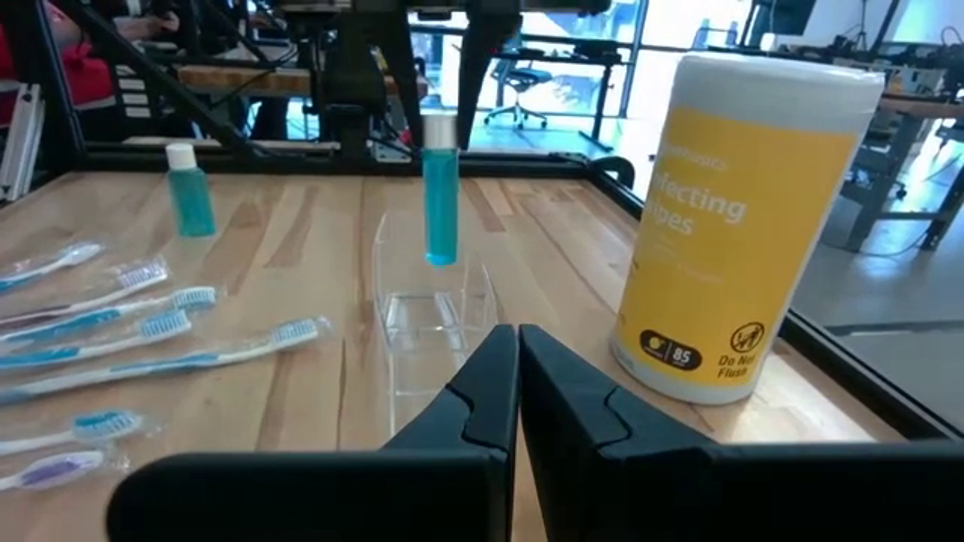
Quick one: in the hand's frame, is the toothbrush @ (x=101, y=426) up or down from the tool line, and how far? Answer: Down by 4.5 inches
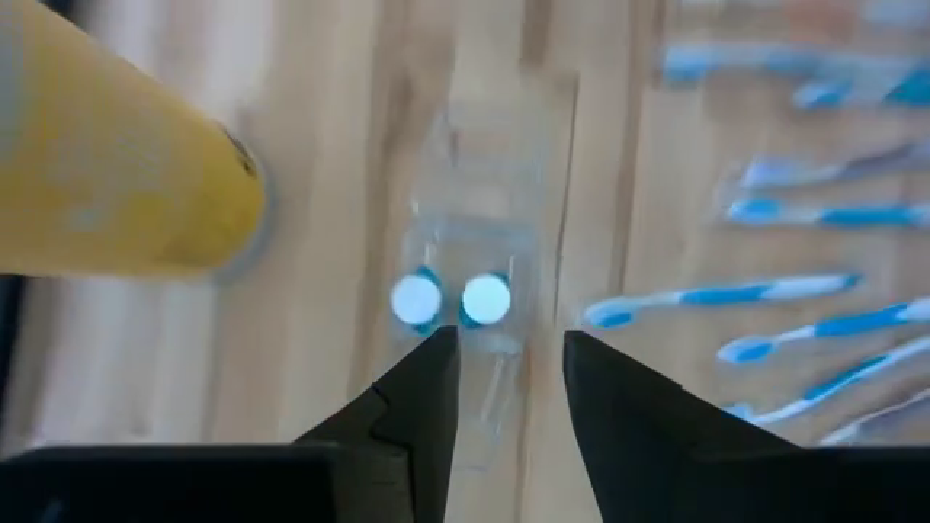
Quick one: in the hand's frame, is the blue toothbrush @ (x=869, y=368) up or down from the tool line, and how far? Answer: Down by 4.5 inches
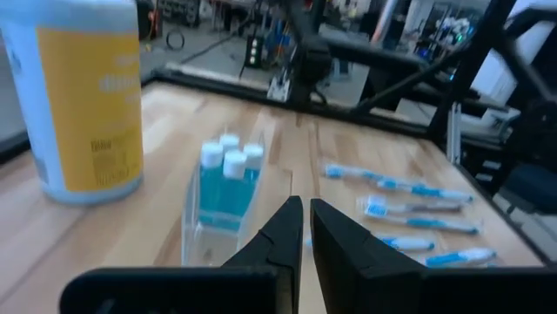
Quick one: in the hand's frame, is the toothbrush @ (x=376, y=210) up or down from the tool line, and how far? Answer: Down by 6.0 inches
